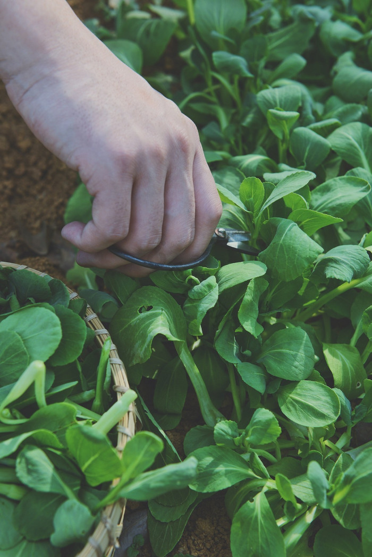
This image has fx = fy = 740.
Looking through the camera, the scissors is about 68.6 cm away.
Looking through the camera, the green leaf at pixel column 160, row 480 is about 53.3 cm away.
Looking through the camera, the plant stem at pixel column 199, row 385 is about 66.8 cm away.
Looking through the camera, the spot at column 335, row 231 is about 77.2 cm away.
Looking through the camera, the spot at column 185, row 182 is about 62.5 cm away.
